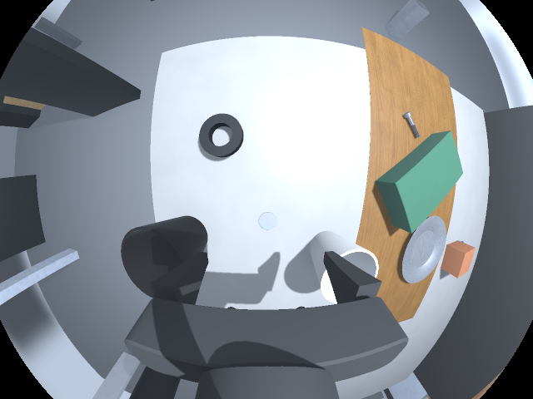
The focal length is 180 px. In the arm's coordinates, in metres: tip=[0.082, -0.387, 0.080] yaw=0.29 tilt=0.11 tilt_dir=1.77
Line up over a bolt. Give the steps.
Bolt: at (411, 124)
Spot straight below the gripper: (264, 222)
Gap right in the picture ~ 0.260 m
Gap up in the picture ~ 0.166 m
Picture right, in the arm's axes = (cos(yaw), sin(yaw)) = (cos(0.29), sin(0.29)) = (0.958, 0.286)
Picture up, in the arm's axes = (-sin(yaw), cos(yaw)) = (-0.286, 0.958)
Move = gap right * picture right + gap up * picture up = 0.260 * (0.958, 0.286) + 0.166 * (-0.286, 0.958) = (0.202, 0.233) m
New position = tip + move = (0.082, -0.387) + (0.202, 0.233) = (0.284, -0.154) m
Distance to move = sqrt(0.202**2 + 0.233**2) = 0.308 m
Lined up before moving (within 0.02 m)? 0.308 >= 0.02, so no
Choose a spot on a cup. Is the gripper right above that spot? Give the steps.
Cup: at (342, 248)
Spot straight below the gripper: (264, 222)
Gap right in the picture ~ 0.081 m
Gap up in the picture ~ -0.008 m
Picture right, in the arm's axes = (cos(yaw), sin(yaw)) = (cos(0.29), sin(0.29)) = (0.958, 0.286)
Picture up, in the arm's axes = (-sin(yaw), cos(yaw)) = (-0.286, 0.958)
Move = gap right * picture right + gap up * picture up = 0.081 * (0.958, 0.286) + (-0.008) * (-0.286, 0.958) = (0.080, 0.016) m
New position = tip + move = (0.082, -0.387) + (0.080, 0.016) = (0.162, -0.371) m
Distance to move = sqrt(0.080**2 + 0.016**2) = 0.082 m
Lined up (within 0.02 m)? 0.082 >= 0.02, so no
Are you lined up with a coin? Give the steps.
Coin: at (267, 220)
Spot straight below the gripper: (264, 222)
Gap right in the picture ~ 0.004 m
Gap up in the picture ~ 0.003 m
Picture right, in the arm's axes = (cos(yaw), sin(yaw)) = (cos(0.29), sin(0.29)) = (0.958, 0.286)
Picture up, in the arm's axes = (-sin(yaw), cos(yaw)) = (-0.286, 0.958)
Move = gap right * picture right + gap up * picture up = 0.004 * (0.958, 0.286) + 0.003 * (-0.286, 0.958) = (0.003, 0.004) m
New position = tip + move = (0.082, -0.387) + (0.003, 0.004) = (0.085, -0.383) m
Distance to move = sqrt(0.003**2 + 0.004**2) = 0.005 m
Lined up (within 0.02 m)? 0.005 < 0.02, so yes
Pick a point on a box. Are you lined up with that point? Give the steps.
Box: at (420, 181)
Spot straight below the gripper: (264, 222)
Gap right in the picture ~ 0.230 m
Gap up in the picture ~ 0.066 m
Picture right, in the arm's axes = (cos(yaw), sin(yaw)) = (cos(0.29), sin(0.29)) = (0.958, 0.286)
Picture up, in the arm's axes = (-sin(yaw), cos(yaw)) = (-0.286, 0.958)
Move = gap right * picture right + gap up * picture up = 0.230 * (0.958, 0.286) + 0.066 * (-0.286, 0.958) = (0.201, 0.129) m
New position = tip + move = (0.082, -0.387) + (0.201, 0.129) = (0.283, -0.258) m
Distance to move = sqrt(0.201**2 + 0.129**2) = 0.239 m
Lined up (within 0.02 m)? 0.239 >= 0.02, so no
